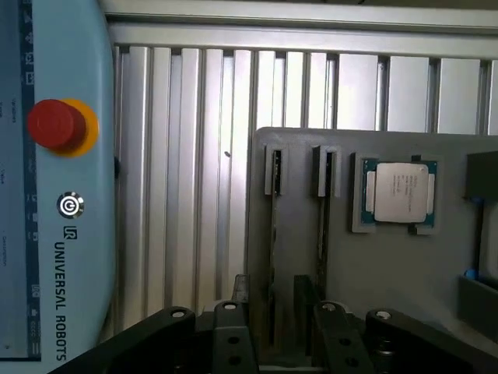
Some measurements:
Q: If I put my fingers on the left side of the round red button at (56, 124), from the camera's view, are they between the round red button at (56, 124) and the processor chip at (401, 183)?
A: no
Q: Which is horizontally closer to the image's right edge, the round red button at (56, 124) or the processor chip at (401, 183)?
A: the processor chip
